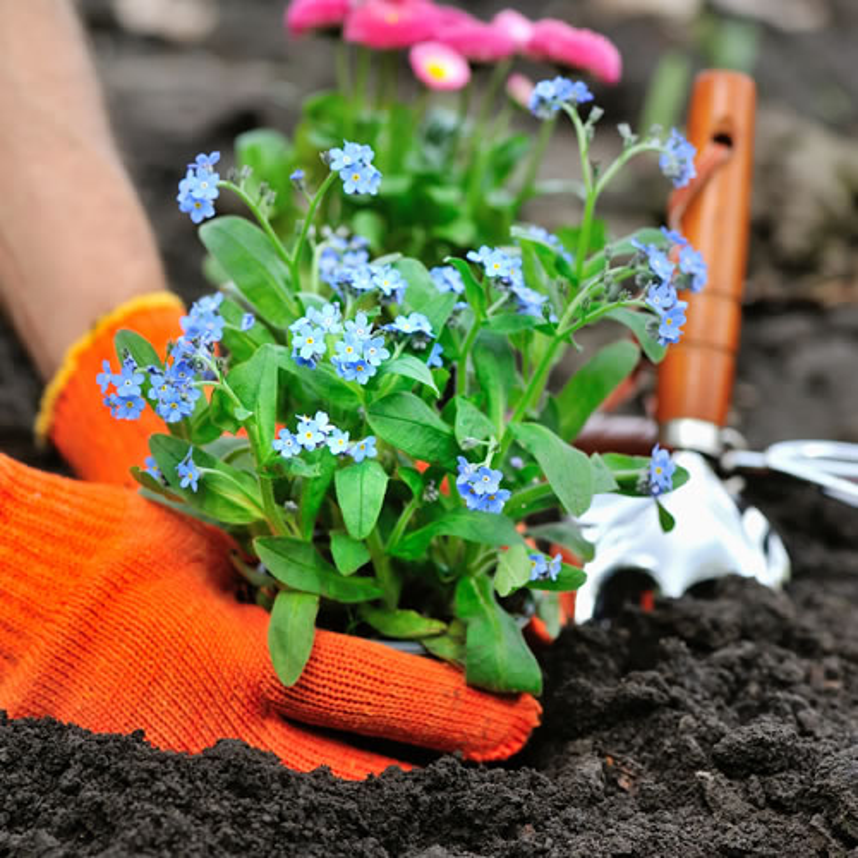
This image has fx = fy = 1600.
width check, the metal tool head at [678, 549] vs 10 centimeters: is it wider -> No
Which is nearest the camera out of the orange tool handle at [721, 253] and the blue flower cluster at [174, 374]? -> The blue flower cluster
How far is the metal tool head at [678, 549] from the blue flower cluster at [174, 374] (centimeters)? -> 20.6 centimeters
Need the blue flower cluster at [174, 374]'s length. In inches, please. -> 1.6 inches
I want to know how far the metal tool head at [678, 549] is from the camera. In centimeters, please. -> 55.6 centimeters
